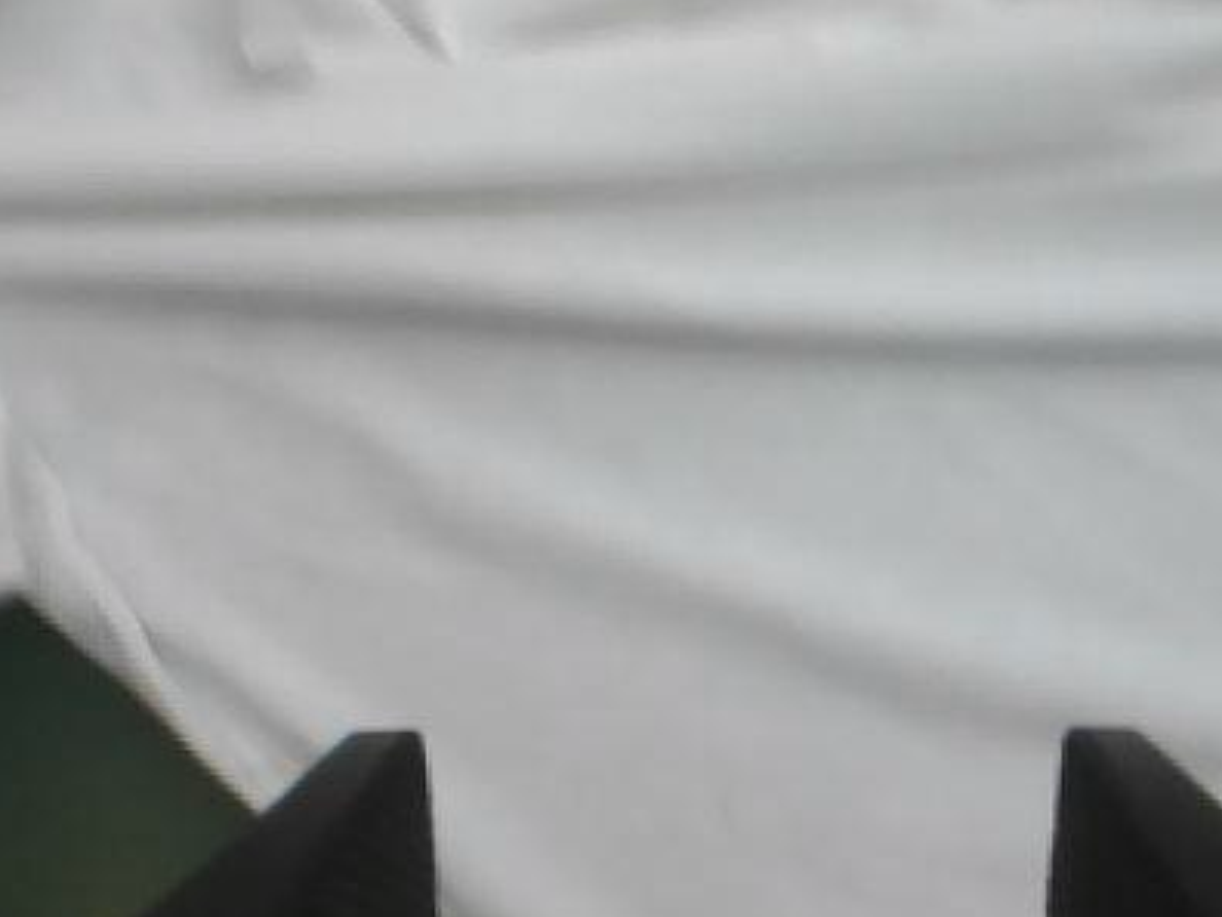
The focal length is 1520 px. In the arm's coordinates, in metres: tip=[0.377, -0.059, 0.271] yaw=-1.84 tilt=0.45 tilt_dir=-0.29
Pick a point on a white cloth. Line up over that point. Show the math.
White cloth: pixel (723, 297)
Spot straight below the gripper: (744, 676)
Error right in the picture ≈ -0.002 m
Error up in the picture ≈ 0.076 m
Picture right, in the arm's axes = (cos(yaw), sin(yaw)) = (cos(-1.84), sin(-1.84)) = (-0.266, -0.964)
Picture up, in the arm's axes = (-sin(yaw), cos(yaw)) = (0.964, -0.266)
Move = error right * picture right + error up * picture up = -0.002 * (-0.266, -0.964) + 0.076 * (0.964, -0.266) = (0.074, -0.018) m
New position = tip + move = (0.377, -0.059) + (0.074, -0.018) = (0.451, -0.077) m
Length of the move = sqrt(0.074^2 + (-0.018)^2) = 0.076 m
Lined up before the move (within 0.02 m)? 0.076 >= 0.02, so no
